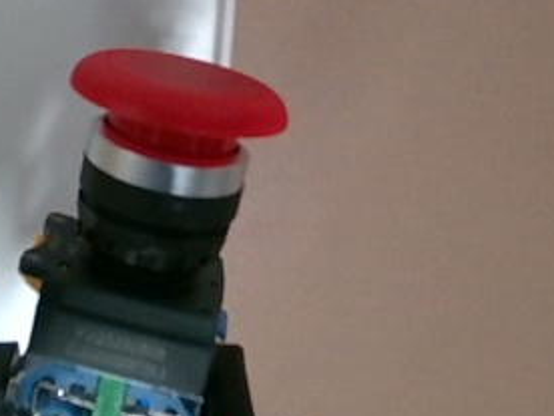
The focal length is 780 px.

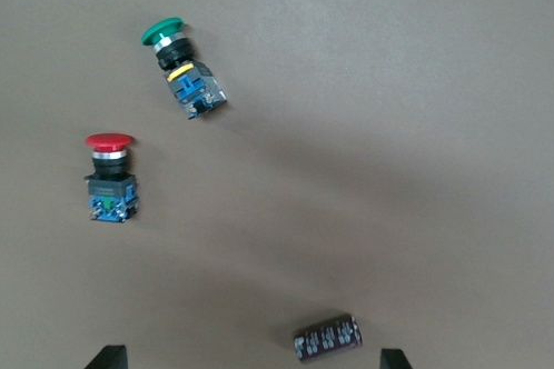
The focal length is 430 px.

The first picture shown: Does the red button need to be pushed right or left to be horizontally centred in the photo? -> right
